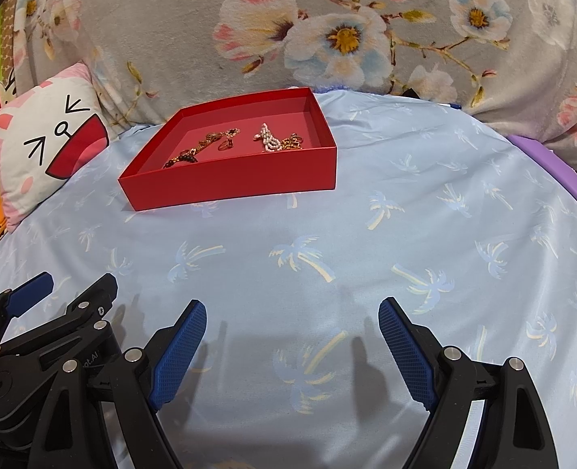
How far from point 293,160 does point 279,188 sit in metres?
0.035

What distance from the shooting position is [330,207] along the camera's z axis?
0.763 feet

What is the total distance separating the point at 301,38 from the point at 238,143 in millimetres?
272

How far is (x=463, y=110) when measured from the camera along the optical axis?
1.377 feet

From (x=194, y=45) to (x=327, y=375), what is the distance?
58.8 centimetres

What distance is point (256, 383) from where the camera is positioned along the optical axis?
0.121m

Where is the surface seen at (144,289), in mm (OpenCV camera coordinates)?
(-117, 44, 175)

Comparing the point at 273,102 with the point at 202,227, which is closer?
the point at 202,227

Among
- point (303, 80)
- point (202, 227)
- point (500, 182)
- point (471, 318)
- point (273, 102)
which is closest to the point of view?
point (471, 318)

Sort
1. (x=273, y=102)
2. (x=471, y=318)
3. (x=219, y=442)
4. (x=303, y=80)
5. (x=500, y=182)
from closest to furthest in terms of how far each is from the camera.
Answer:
(x=219, y=442) < (x=471, y=318) < (x=500, y=182) < (x=273, y=102) < (x=303, y=80)

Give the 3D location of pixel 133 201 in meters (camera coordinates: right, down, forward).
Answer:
(-0.181, -0.039, 0.252)

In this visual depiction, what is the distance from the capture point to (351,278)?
6.69 inches

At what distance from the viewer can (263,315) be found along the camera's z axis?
0.154 meters

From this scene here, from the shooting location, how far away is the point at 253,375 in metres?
0.124

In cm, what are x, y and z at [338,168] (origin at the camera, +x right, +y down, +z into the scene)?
(5.8, -7.7, 28.2)

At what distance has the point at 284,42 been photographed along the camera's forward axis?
0.394 metres

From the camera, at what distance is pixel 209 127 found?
16.31 inches

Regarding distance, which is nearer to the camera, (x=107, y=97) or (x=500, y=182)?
(x=500, y=182)

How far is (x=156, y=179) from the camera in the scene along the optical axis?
0.764ft

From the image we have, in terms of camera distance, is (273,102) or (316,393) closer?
(316,393)

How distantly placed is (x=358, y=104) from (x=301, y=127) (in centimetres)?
13.2

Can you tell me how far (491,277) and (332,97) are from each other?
1.292ft

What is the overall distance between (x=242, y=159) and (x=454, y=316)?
218 millimetres
